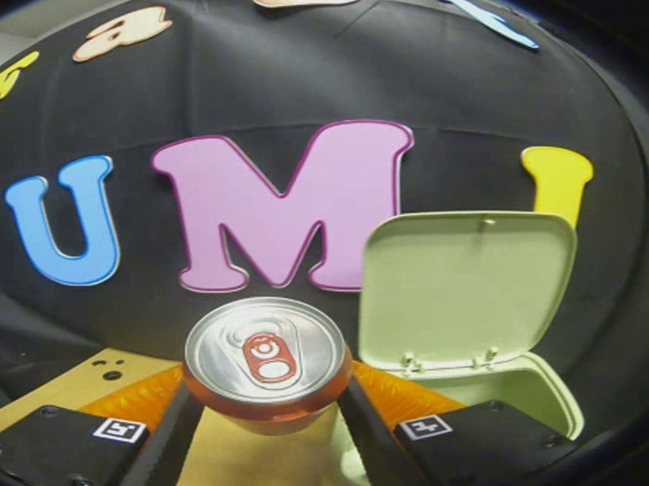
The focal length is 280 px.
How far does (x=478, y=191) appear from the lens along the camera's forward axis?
1.174 feet

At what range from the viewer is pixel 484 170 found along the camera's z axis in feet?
1.131

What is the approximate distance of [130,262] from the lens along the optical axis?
0.390m

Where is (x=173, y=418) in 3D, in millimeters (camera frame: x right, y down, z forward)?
(-50, 71, 69)

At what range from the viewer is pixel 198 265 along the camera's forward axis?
396 mm

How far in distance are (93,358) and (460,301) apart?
86.8 centimetres

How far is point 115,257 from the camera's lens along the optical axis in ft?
1.247

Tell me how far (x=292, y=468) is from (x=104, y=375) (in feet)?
1.854

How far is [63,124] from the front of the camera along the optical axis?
0.267 meters

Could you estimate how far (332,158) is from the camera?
341 mm

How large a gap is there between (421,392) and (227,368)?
8.3 centimetres

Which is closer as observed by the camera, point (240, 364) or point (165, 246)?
point (240, 364)

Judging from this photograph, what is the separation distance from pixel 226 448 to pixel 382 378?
1.482ft

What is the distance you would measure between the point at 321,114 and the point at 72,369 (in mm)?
913

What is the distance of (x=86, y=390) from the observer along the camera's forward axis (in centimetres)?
40.0

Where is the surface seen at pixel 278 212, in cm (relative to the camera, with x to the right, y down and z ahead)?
(-6.0, -4.6, 36.8)

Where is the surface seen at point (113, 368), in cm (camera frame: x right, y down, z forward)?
(-54.7, 37.6, 51.2)

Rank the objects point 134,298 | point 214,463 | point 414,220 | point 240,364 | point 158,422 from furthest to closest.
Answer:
point 134,298 → point 214,463 → point 414,220 → point 240,364 → point 158,422

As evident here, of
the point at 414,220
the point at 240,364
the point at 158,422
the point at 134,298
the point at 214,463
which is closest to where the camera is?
the point at 158,422

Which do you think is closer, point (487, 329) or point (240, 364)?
point (240, 364)

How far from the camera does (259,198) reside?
1.176 ft

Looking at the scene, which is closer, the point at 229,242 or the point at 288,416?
the point at 288,416

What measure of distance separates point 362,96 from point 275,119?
0.119 metres
